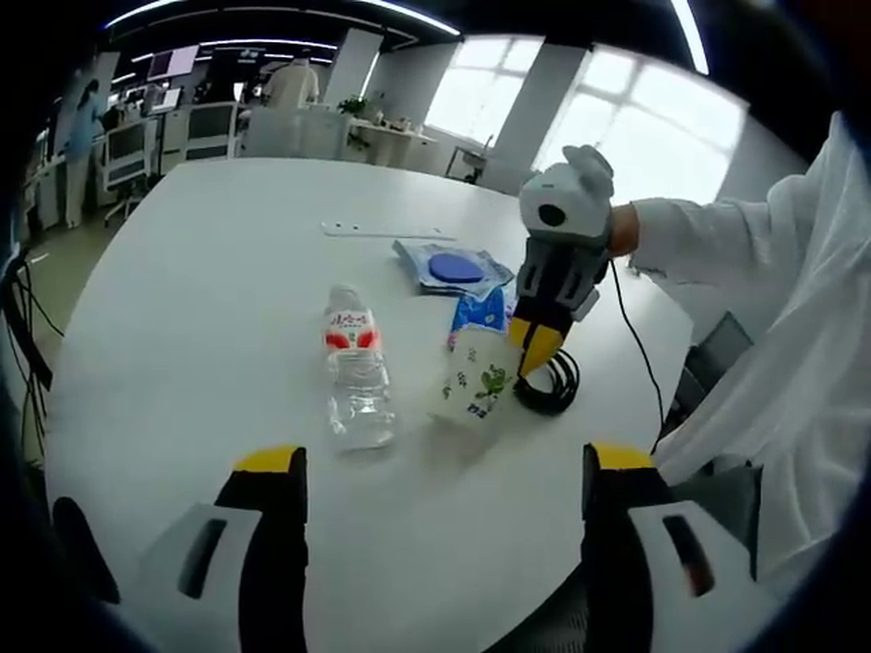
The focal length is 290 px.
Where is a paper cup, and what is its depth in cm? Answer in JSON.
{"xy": [485, 359], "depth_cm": 22.4}
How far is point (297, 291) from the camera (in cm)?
32.4
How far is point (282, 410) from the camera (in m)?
0.211
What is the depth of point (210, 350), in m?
0.214
